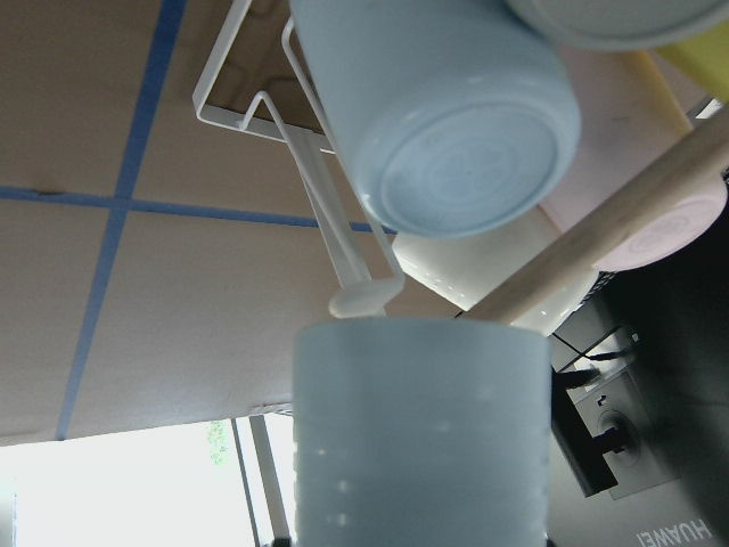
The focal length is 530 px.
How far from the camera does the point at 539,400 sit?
112mm

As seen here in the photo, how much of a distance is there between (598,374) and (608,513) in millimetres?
174

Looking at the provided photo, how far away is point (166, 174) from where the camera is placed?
314 mm

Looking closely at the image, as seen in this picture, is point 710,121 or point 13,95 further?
point 13,95

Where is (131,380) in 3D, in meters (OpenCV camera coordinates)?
(-0.231, 0.107, 0.518)

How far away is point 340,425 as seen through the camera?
104mm

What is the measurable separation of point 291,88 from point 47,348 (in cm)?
30.5

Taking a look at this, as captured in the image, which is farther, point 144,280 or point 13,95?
point 144,280

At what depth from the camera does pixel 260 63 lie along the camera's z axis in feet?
0.89

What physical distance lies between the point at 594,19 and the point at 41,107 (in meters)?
0.25

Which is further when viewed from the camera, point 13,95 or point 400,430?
point 13,95

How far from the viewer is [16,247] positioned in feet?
1.06

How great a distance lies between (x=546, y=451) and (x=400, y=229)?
67mm

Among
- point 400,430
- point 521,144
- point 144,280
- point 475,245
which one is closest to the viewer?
point 400,430

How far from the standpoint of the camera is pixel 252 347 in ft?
1.77

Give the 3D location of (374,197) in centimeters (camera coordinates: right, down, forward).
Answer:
(0.2, -1.9, 13.4)

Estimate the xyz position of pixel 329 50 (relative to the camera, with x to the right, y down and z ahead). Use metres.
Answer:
(-0.009, -0.058, 0.138)

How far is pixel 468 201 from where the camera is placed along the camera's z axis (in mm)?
138

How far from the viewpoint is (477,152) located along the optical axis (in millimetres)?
123

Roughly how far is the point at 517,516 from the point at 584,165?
0.14 meters

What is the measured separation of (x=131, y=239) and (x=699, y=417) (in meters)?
0.55

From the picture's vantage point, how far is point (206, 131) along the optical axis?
11.62 inches

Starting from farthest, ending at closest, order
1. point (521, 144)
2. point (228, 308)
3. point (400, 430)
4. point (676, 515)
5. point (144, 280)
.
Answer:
point (676, 515)
point (228, 308)
point (144, 280)
point (521, 144)
point (400, 430)
